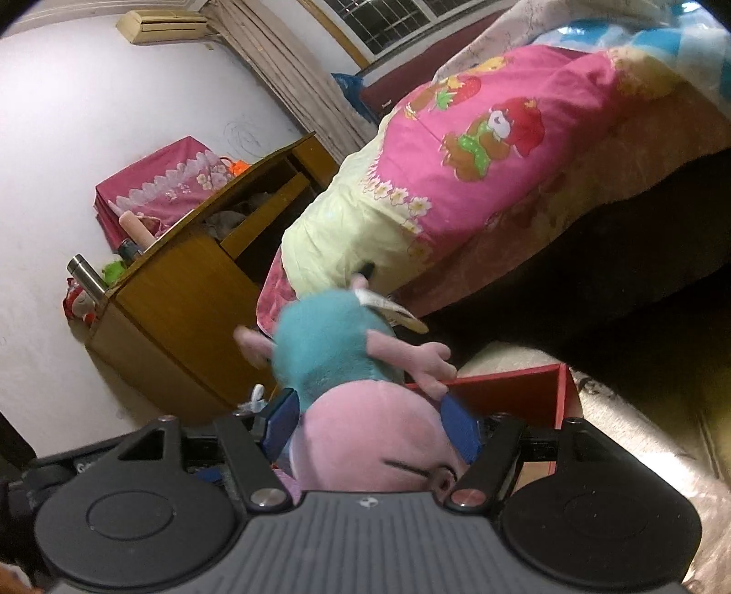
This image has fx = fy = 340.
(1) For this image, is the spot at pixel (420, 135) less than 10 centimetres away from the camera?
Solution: no
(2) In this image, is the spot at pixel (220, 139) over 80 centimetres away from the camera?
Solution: yes
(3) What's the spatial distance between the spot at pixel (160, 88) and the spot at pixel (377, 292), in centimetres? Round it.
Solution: The real-world distance between the spot at pixel (160, 88) and the spot at pixel (377, 292) is approximately 205 centimetres.
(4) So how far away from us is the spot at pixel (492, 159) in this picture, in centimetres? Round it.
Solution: From the lens, the spot at pixel (492, 159) is about 26 centimetres away.
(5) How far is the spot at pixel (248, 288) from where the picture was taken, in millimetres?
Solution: Relative to the camera, the spot at pixel (248, 288) sits at a depth of 937 millimetres.
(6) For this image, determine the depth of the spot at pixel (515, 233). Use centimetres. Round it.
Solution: The distance between the lens and the spot at pixel (515, 233) is 31 centimetres.
